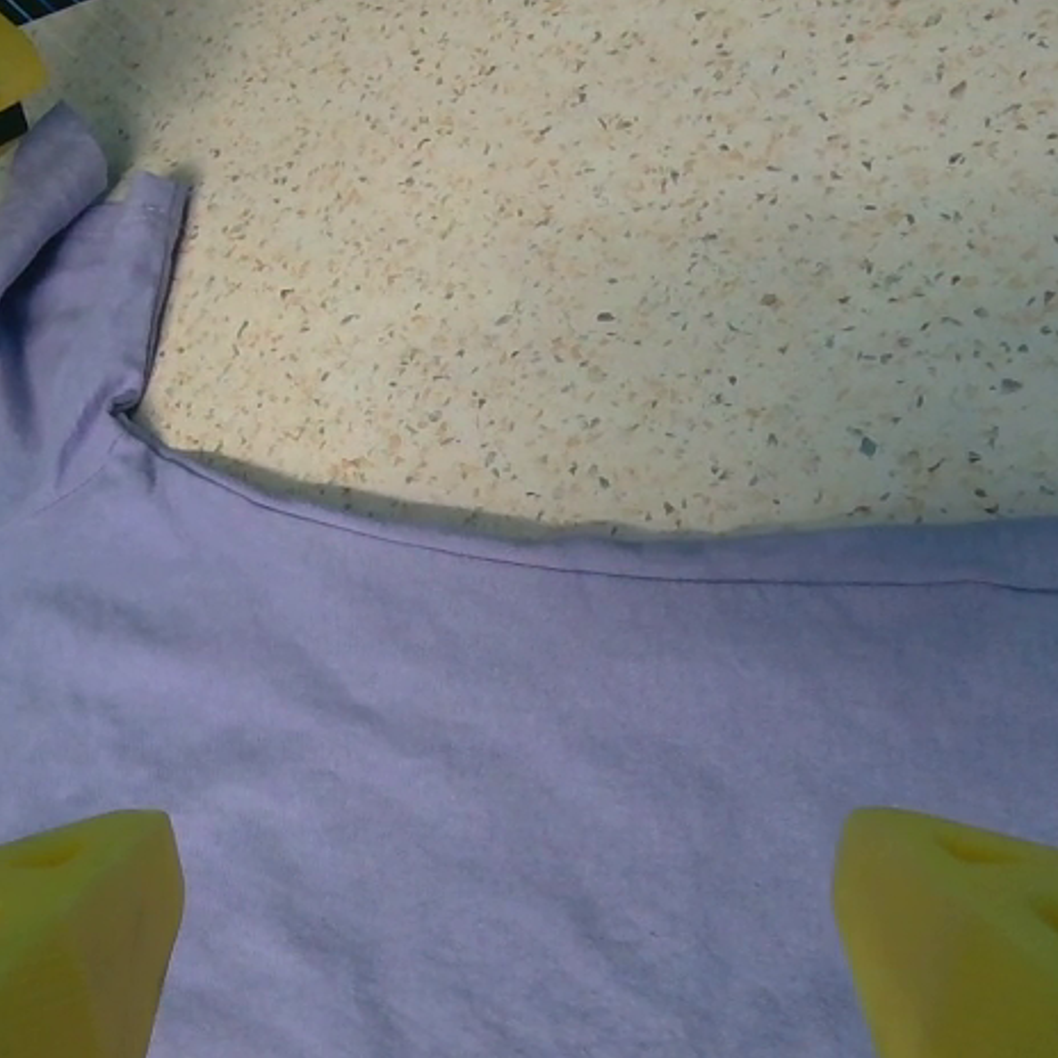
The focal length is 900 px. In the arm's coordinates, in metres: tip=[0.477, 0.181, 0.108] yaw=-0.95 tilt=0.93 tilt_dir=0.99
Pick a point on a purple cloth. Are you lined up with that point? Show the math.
Purple cloth: pixel (511, 799)
Spot straight below the gripper: (718, 866)
Offset right in the picture ≈ -0.043 m
Offset up in the picture ≈ 0.015 m
Picture right, in the arm's axes = (cos(yaw), sin(yaw)) = (cos(-0.95), sin(-0.95)) = (0.582, -0.813)
Picture up, in the arm's axes = (-sin(yaw), cos(yaw)) = (0.813, 0.582)
Move = offset right · picture right + offset up · picture up = -0.043 · (0.582, -0.813) + 0.015 · (0.813, 0.582) = (-0.013, 0.044) m
New position = tip + move = (0.477, 0.181) + (-0.013, 0.044) = (0.464, 0.225) m
Distance to move = √((-0.013)² + 0.044²) = 0.046 m
Lined up (within 0.02 m)? 0.046 ≥ 0.02, so no
